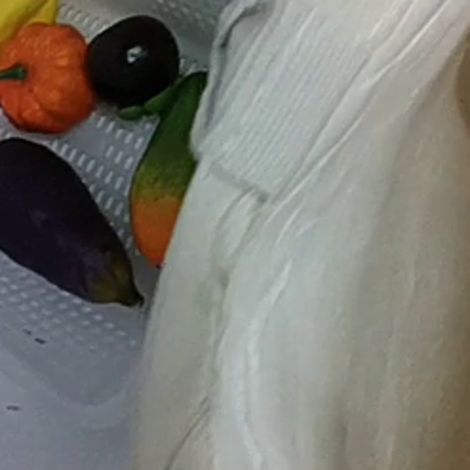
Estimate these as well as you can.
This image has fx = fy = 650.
If the dark eggplant @ [134, 54] were slid to the white basket @ [67, 349], which way would it move in the image, down or up?
down

Assess: is the dark eggplant @ [134, 54] too wide for a finger spread of 0.05 m? (Y/N)
Y

Which way sideways should the dark eggplant @ [134, 54] move so that it sits halfway across the photo horizontally?
right

Is it left or right that the white basket @ [67, 349] needs to move in order to be horizontally centred in the image?
right

